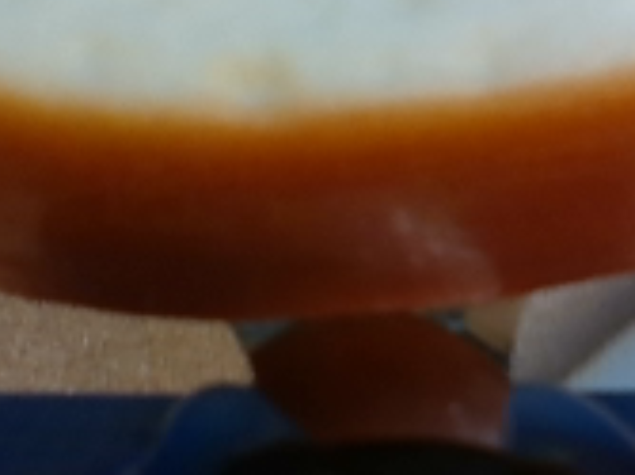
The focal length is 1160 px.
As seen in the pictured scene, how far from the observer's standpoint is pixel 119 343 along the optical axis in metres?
0.282

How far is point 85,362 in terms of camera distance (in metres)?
0.280

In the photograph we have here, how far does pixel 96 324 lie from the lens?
0.283 meters

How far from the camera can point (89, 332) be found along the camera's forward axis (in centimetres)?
28.2

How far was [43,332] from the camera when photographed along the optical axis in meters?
0.282
